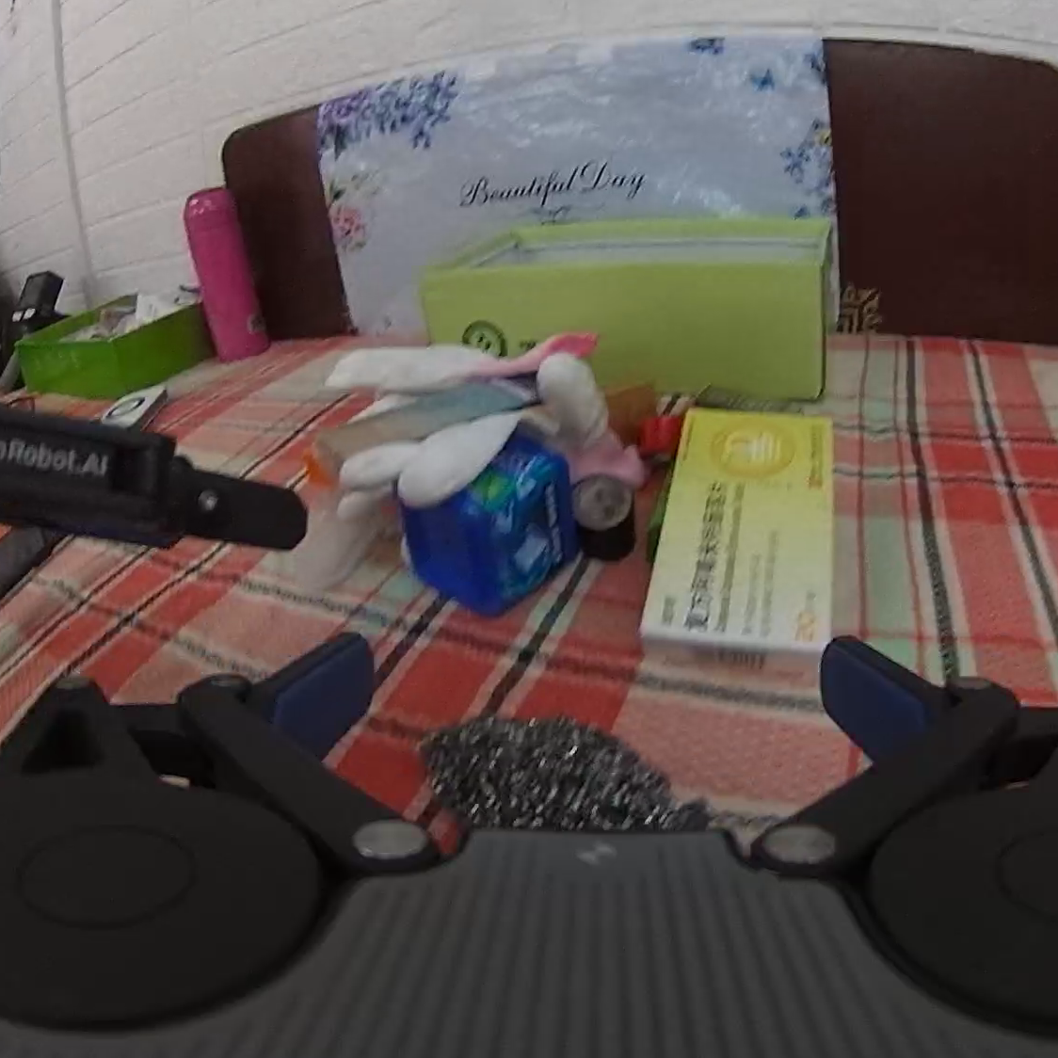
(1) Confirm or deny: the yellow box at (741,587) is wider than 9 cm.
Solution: no
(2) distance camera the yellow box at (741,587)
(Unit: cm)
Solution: 24.4 cm
